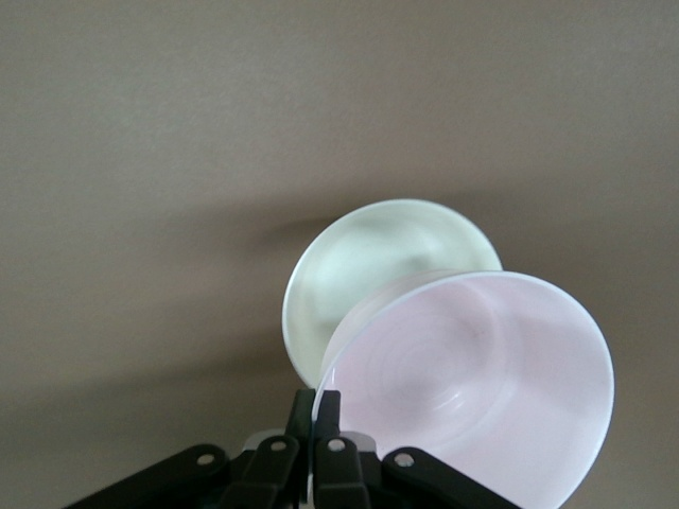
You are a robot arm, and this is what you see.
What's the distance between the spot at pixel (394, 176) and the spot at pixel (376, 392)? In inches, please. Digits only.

4.8

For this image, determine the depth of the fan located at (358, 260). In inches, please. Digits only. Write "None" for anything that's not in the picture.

None

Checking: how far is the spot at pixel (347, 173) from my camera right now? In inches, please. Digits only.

9.4

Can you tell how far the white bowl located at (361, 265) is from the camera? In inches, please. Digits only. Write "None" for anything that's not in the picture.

9.6

